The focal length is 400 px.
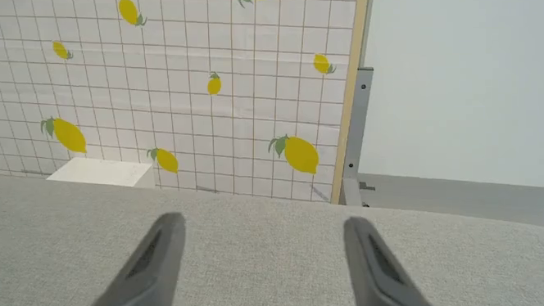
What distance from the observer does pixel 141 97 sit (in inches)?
37.67

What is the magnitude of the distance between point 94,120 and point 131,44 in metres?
0.225

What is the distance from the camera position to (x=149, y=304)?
8.1cm

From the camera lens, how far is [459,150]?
3.688 feet

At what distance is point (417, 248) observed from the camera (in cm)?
38.6

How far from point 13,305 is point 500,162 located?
1.170m

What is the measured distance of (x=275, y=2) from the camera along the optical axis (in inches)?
33.05

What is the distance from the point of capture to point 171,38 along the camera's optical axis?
0.891 m

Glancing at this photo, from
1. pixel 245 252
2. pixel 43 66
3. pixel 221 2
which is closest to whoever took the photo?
pixel 245 252

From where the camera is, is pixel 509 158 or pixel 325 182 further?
pixel 509 158

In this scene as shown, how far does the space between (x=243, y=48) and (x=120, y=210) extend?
1.798ft

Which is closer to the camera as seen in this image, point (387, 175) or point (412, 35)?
point (412, 35)

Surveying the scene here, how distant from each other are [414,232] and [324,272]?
0.125 metres

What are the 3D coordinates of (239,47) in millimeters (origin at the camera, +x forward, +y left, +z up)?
(884, 71, 224)

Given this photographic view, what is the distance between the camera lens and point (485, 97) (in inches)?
41.71

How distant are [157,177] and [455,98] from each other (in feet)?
2.588

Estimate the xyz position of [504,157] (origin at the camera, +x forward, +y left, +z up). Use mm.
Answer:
(1116, -620, -14)

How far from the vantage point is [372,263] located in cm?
8.9

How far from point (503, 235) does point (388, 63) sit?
0.701 metres

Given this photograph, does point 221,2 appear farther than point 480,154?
No

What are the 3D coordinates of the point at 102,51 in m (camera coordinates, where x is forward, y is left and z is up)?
(0.921, 0.387, 0.231)

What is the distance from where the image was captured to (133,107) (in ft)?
3.174

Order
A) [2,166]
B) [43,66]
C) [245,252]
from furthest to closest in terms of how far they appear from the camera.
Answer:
1. [2,166]
2. [43,66]
3. [245,252]
